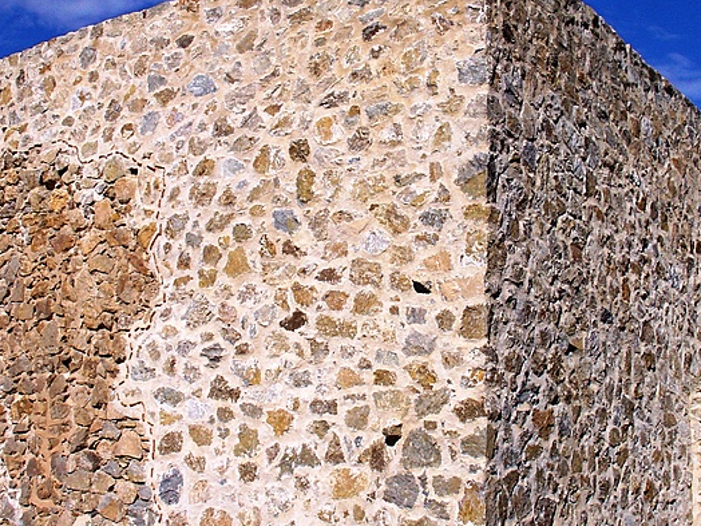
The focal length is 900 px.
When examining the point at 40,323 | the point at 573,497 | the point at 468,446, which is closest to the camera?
the point at 468,446

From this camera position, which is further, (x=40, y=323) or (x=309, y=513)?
(x=40, y=323)

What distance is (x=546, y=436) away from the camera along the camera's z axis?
473 cm

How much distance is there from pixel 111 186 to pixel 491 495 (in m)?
3.02

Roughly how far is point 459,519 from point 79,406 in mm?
2584

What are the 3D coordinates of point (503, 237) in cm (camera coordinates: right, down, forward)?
(77, -13, 449)

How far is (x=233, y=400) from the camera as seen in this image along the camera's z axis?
4.85 m

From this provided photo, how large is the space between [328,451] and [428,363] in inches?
27.3

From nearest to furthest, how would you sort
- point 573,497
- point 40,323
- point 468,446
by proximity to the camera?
point 468,446 < point 573,497 < point 40,323

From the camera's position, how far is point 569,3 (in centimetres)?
547

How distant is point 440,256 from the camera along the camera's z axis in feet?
14.4

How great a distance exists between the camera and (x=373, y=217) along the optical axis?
4603mm

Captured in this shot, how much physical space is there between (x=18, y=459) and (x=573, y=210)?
384cm

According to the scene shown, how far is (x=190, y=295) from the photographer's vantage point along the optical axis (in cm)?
513

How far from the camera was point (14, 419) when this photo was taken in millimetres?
5939

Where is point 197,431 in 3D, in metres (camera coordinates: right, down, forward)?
(-0.84, 0.92, 4.97)

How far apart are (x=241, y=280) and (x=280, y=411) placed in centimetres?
76

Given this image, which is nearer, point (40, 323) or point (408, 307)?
point (408, 307)

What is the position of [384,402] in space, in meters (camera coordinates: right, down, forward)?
(0.17, 0.68, 4.42)

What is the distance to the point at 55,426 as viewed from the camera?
5.67m

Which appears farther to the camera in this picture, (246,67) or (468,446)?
(246,67)

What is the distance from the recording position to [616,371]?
558cm

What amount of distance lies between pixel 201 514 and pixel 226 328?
1.00 metres
